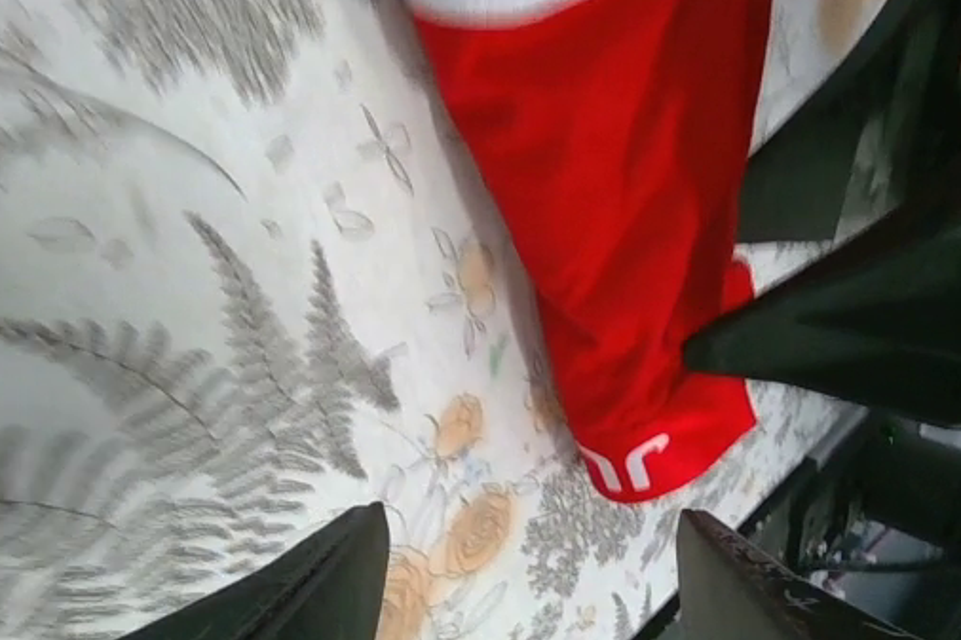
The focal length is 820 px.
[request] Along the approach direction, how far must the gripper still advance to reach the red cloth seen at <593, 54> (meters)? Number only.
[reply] 0.096
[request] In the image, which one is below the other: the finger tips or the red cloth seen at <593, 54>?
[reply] the finger tips
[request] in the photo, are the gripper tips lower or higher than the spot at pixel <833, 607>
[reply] higher
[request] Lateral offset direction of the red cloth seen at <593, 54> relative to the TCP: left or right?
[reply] right
